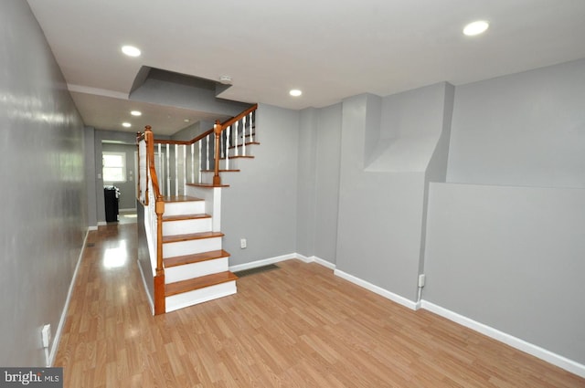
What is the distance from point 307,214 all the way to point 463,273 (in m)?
2.25

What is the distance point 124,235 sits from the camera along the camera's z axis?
5.80m

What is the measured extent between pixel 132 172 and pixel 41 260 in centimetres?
763

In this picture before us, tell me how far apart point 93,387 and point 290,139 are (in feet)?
11.6

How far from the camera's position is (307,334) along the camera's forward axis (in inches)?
93.9

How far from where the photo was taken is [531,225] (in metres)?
2.24

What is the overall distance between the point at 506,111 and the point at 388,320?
237cm

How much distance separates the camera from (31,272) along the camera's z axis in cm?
157

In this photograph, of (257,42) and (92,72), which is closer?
(257,42)

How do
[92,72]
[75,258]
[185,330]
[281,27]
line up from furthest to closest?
[75,258] > [92,72] > [185,330] > [281,27]

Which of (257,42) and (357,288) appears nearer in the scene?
(257,42)

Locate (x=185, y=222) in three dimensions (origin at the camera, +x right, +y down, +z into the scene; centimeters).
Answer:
(-137, 36, 337)

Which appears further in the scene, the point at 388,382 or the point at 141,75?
the point at 141,75

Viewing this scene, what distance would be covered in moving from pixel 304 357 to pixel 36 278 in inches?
75.9

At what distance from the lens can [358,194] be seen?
136 inches

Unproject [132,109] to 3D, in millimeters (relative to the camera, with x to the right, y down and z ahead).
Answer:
(-2534, -1343, 4160)

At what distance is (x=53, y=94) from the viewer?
7.59 feet

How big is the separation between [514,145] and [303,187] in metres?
2.65

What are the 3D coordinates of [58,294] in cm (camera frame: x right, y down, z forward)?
(-205, 88, 231)

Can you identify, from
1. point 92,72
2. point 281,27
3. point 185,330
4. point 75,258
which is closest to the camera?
point 281,27

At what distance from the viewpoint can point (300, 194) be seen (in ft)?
14.3

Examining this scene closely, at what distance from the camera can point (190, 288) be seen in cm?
278

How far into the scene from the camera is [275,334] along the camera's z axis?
2373mm
